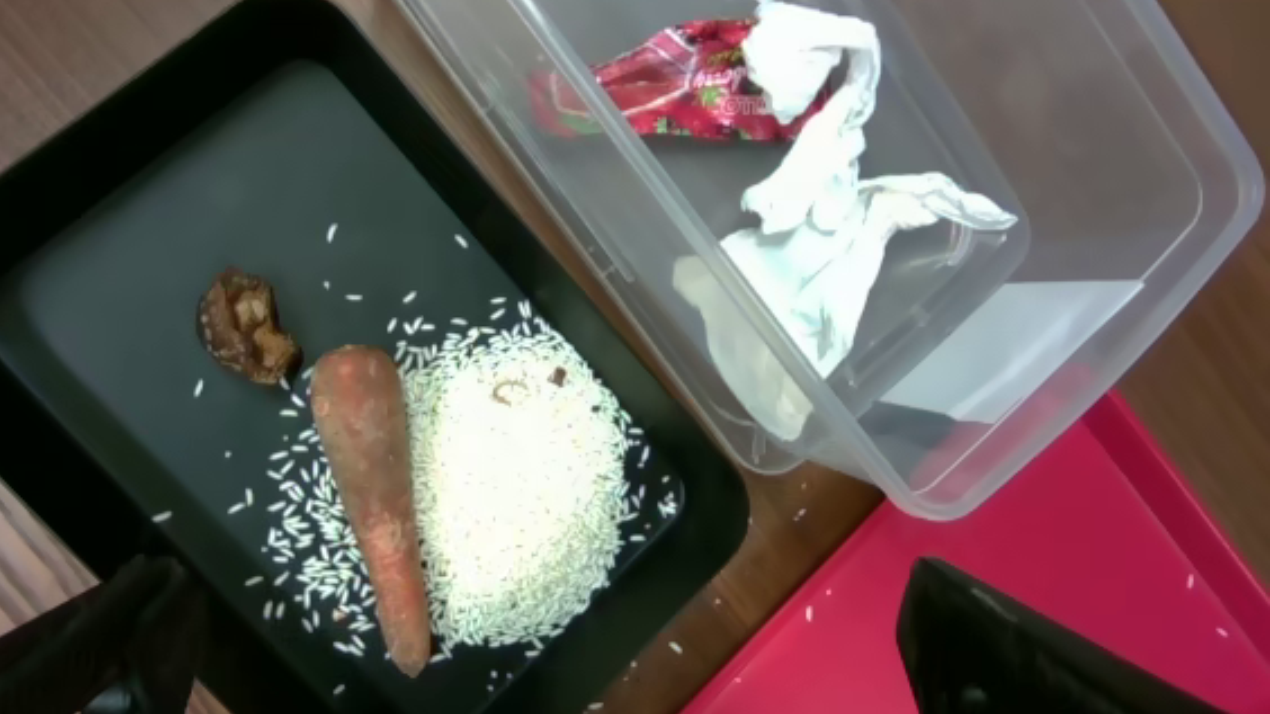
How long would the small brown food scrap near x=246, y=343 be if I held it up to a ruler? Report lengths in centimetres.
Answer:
I'd say 4.1 cm.
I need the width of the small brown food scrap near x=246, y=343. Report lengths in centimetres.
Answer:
Around 2.7 cm, I'd say.
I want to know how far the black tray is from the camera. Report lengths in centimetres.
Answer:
Around 28.7 cm.
